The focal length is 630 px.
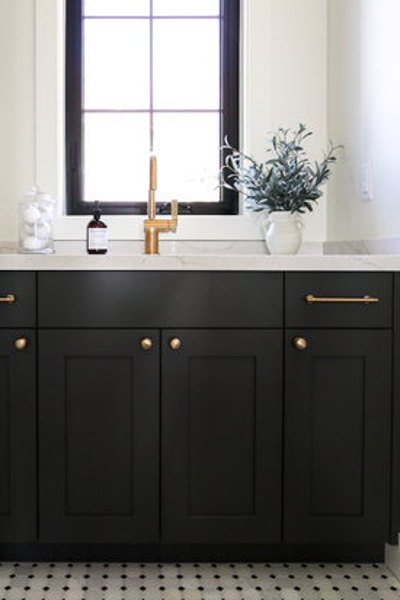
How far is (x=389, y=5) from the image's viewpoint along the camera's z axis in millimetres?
1747

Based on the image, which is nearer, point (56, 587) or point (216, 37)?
point (56, 587)

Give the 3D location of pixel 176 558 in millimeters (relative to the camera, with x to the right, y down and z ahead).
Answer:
(-68, 717, 1777)

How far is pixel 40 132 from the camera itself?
2.13 m

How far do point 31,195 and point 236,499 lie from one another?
1.12 meters

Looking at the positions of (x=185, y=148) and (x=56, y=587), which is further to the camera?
(x=185, y=148)

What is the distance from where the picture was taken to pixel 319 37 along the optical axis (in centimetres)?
223

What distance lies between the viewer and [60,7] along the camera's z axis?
7.06 feet

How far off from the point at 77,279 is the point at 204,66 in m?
1.13

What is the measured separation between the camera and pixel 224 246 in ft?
7.32

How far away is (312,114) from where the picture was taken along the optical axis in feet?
7.36

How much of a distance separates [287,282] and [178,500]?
0.65 meters

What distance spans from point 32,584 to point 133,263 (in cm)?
88

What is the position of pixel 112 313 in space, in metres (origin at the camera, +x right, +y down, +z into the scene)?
(-0.23, 0.03, 1.65)

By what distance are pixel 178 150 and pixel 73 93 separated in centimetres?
44

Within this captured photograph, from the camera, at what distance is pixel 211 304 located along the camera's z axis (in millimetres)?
1674

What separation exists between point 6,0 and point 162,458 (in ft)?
5.37

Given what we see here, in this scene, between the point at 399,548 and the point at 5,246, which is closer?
the point at 399,548

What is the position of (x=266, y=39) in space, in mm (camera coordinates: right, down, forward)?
(232, -915, 2204)

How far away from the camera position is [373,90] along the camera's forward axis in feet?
6.12

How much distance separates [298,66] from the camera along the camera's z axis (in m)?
2.23
